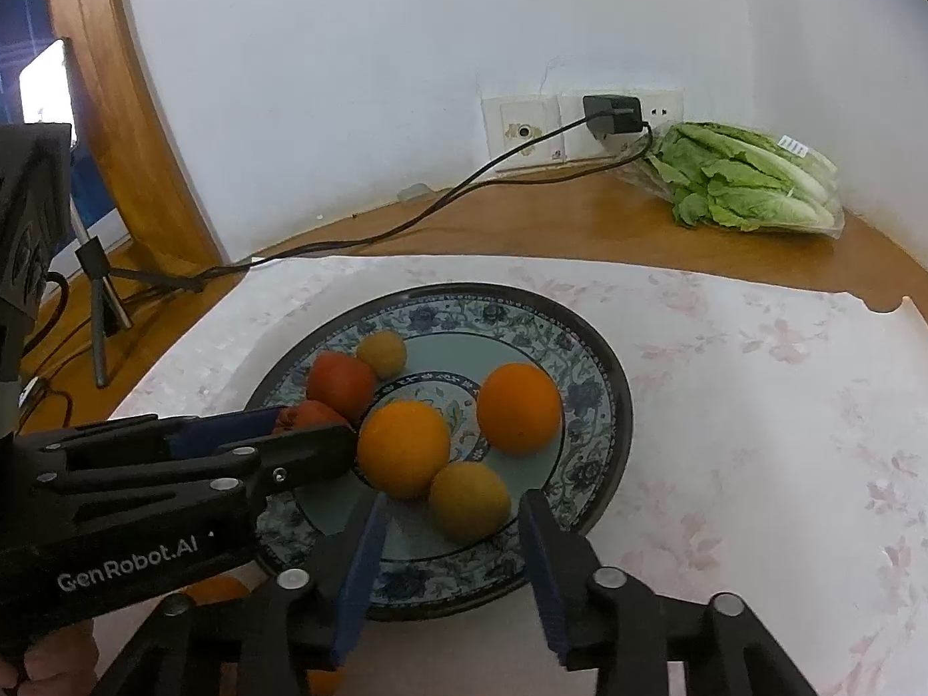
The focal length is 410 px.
How wide is the orange located at (518, 403), for grasping purposes? I need it in millimeters. No need to be exact. Say it as you would aloud.
Answer:
Thirty-one millimetres
Q: distance between the red fruit located at (340, 382) and the orange located at (518, 403)? I need it in millimeters. No need to be exact. Say it as you would aloud.
Answer:
Seventy-six millimetres
